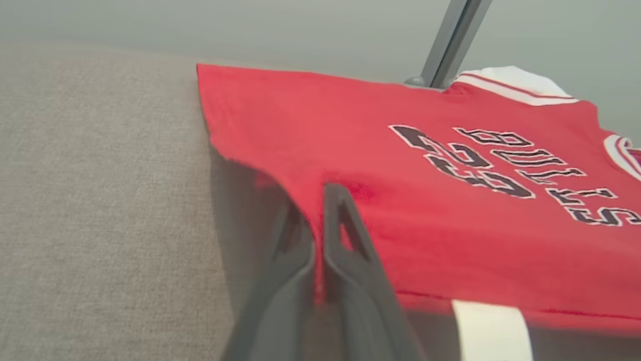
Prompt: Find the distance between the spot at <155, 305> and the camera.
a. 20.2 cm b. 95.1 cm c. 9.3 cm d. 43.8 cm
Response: a.

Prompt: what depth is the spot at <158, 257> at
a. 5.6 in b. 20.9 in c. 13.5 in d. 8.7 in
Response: d.

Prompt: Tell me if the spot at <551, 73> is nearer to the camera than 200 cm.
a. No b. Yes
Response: b.

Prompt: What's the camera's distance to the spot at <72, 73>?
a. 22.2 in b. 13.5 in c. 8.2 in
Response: b.

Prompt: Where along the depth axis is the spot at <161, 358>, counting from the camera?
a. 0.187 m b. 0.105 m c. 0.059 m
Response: a.

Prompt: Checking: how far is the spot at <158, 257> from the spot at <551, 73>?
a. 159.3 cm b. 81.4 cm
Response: b.

